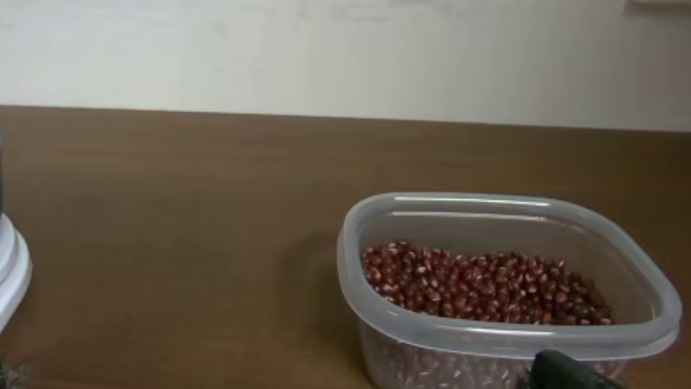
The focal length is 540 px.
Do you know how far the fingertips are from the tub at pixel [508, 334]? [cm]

17.9 cm

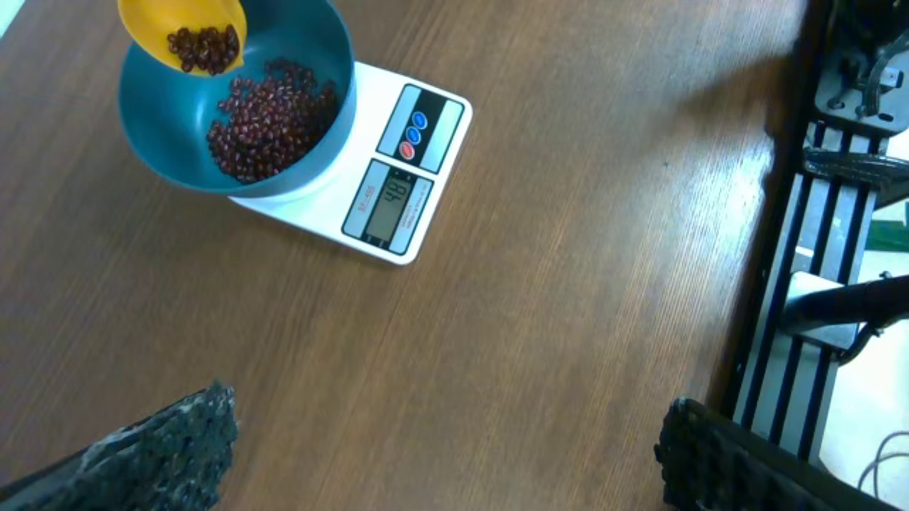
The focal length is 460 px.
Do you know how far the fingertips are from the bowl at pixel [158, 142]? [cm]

33.8 cm

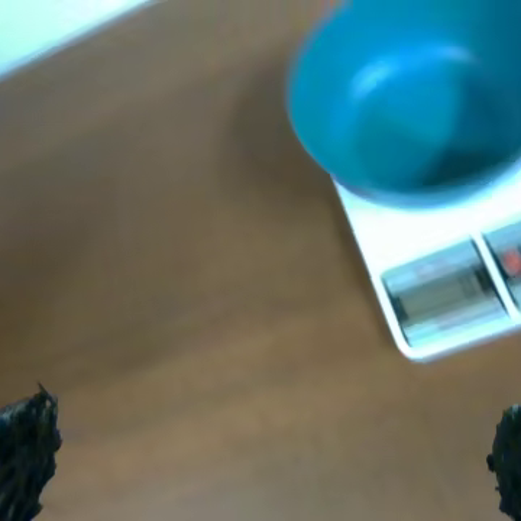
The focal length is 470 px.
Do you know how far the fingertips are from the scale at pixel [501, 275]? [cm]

26.0 cm

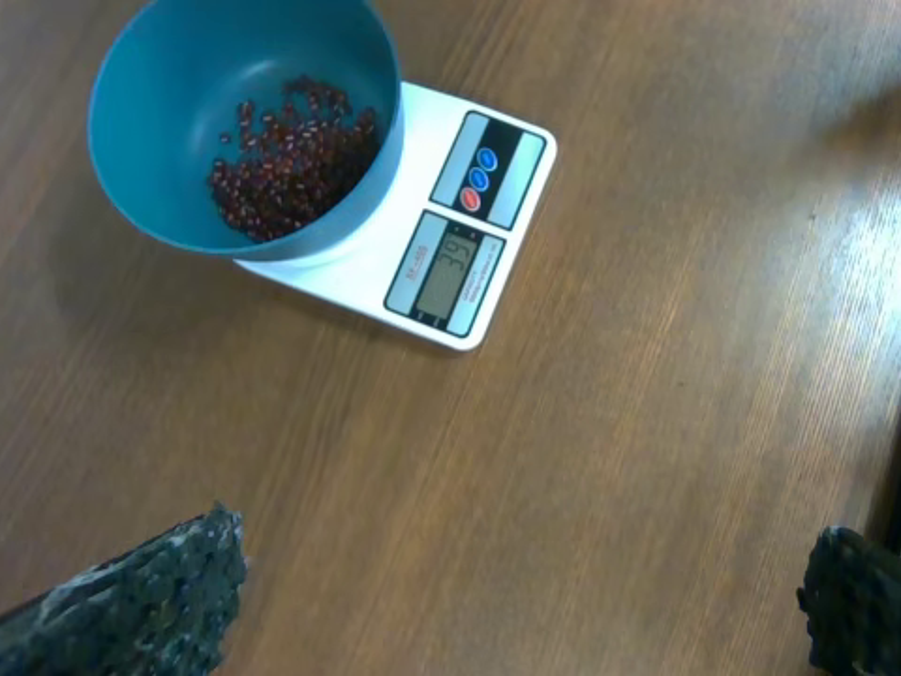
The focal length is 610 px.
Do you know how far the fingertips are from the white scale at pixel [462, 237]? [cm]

30.3 cm

